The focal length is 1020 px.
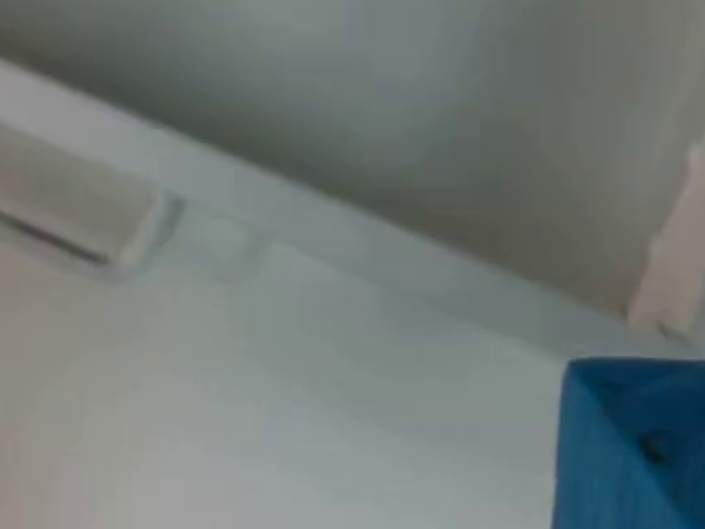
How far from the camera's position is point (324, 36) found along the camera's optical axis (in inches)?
11.29

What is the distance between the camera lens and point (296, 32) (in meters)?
0.287

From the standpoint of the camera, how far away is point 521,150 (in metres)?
0.280

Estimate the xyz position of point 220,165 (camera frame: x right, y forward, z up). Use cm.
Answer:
(-3.6, 28.6, 2.7)

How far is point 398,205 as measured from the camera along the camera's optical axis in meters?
0.281

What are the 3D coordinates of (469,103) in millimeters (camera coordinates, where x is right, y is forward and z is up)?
(32, 282, 44)

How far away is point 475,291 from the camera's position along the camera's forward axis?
0.910 ft

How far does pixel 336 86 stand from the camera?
28.5 cm

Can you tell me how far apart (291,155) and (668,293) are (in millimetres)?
109

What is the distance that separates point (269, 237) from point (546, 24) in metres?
0.095

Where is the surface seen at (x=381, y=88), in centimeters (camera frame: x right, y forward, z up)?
(0.8, 28.4, 4.8)

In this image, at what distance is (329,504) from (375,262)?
0.222 ft

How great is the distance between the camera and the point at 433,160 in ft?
0.924

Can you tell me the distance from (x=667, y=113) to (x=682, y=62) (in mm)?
14

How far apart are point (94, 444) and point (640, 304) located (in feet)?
0.505

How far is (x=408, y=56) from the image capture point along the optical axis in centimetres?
28.4

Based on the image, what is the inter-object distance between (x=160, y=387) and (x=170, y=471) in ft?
0.076

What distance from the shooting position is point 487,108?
0.282m
